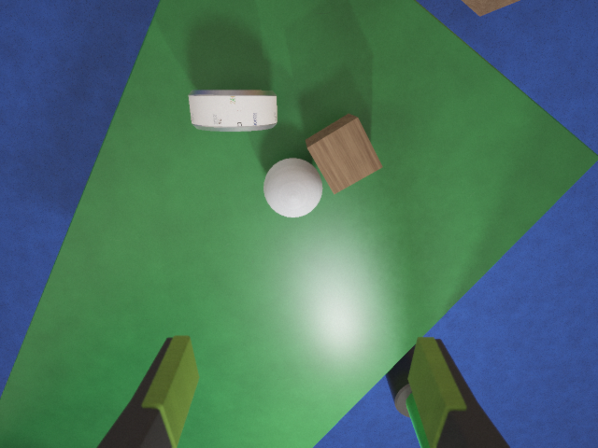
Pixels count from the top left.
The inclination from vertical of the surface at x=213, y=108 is 74 degrees.
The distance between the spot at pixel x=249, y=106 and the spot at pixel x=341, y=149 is 9.9 cm.
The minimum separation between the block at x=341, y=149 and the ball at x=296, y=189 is 0.4 cm.
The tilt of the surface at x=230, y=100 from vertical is 84 degrees.
